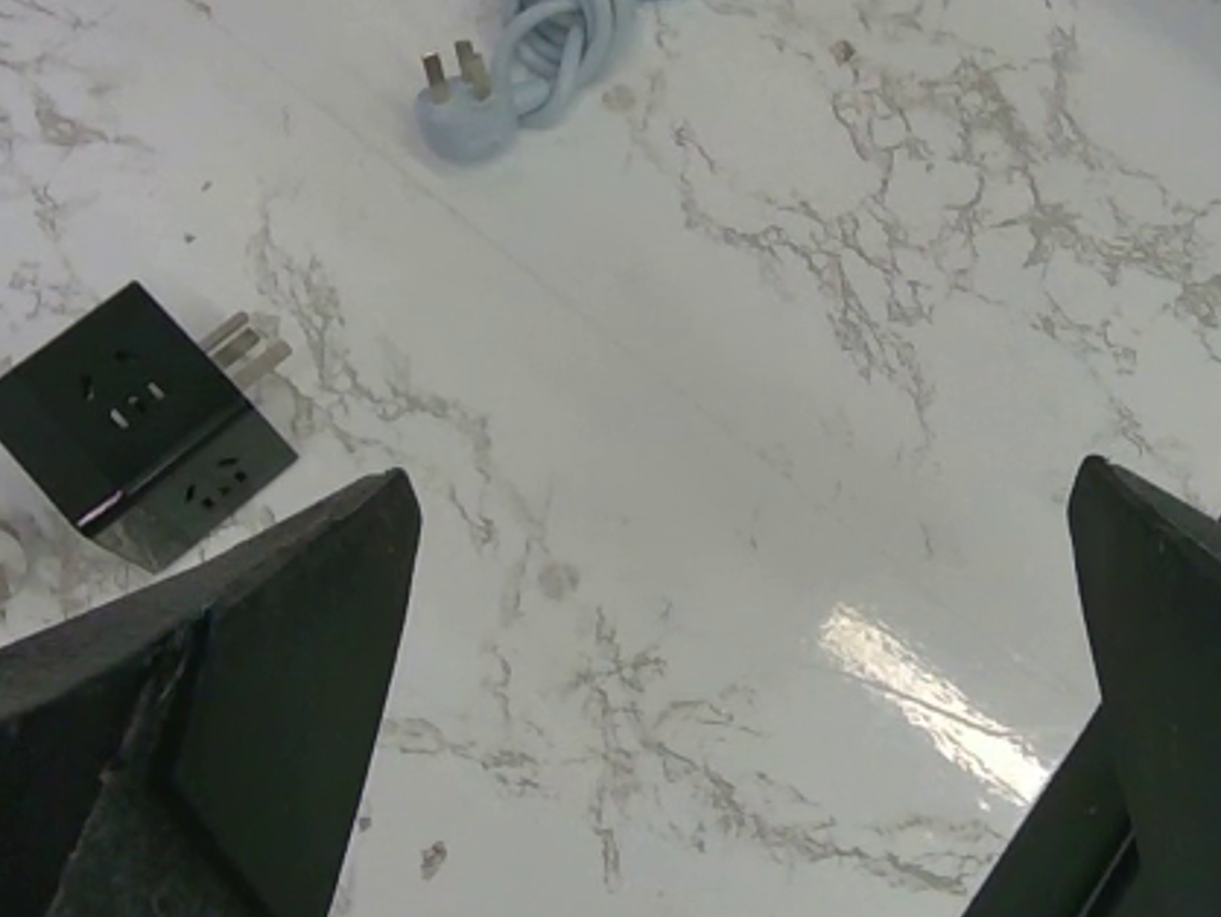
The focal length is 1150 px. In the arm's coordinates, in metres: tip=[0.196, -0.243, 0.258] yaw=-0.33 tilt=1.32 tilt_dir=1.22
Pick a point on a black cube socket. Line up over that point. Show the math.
Black cube socket: pixel (129, 424)
Spot straight below the gripper: (695, 734)
Gap right in the image ≈ -0.169 m
Gap up in the image ≈ 0.077 m
Image right, in the arm's axes = (cos(yaw), sin(yaw)) = (cos(-0.33), sin(-0.33)) = (0.946, -0.324)
Image up, in the arm's axes = (-sin(yaw), cos(yaw)) = (0.324, 0.946)
Move = gap right × image right + gap up × image up = -0.169 × (0.946, -0.324) + 0.077 × (0.324, 0.946) = (-0.135, 0.128) m
Goal = tip + move = (0.196, -0.243) + (-0.135, 0.128) = (0.061, -0.115) m
Length of the move = √((-0.135)² + 0.128²) = 0.186 m
Already lined up (within 0.02 m)? 0.186 ≥ 0.02, so no
